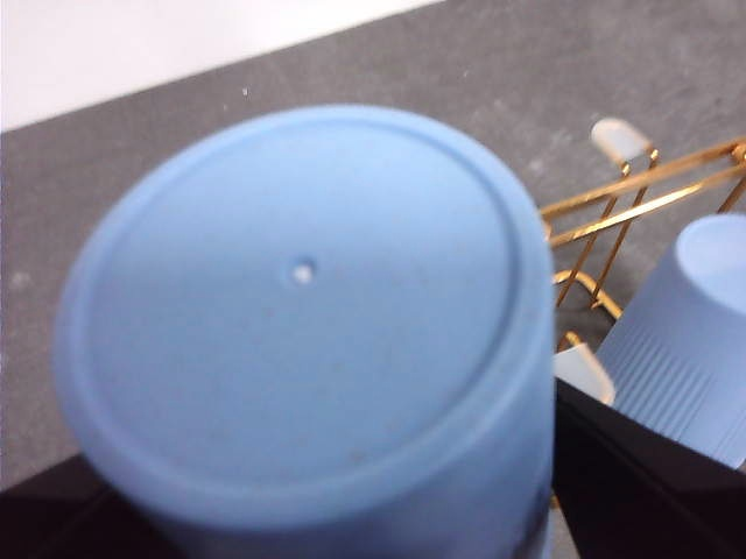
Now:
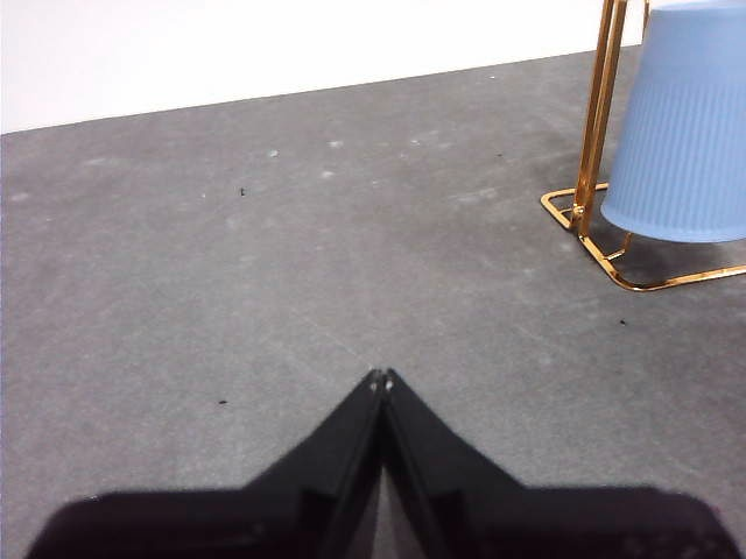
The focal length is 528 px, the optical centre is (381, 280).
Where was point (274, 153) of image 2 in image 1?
out of view
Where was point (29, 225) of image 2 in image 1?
out of view
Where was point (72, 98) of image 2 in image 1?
out of view
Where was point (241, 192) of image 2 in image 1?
out of view
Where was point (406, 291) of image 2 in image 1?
out of view
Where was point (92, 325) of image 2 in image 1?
out of view
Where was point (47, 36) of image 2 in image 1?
out of view
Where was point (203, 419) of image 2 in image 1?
out of view
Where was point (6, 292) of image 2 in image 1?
out of view
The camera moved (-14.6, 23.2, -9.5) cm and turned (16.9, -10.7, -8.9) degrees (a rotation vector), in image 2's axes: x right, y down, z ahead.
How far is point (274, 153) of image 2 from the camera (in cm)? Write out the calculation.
Same point in image 1: out of view, so can't triangulate
Estimated depth ≈ 53.8 cm
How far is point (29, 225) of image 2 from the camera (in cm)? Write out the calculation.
Same point in image 1: out of view, so can't triangulate
Estimated depth ≈ 45.1 cm
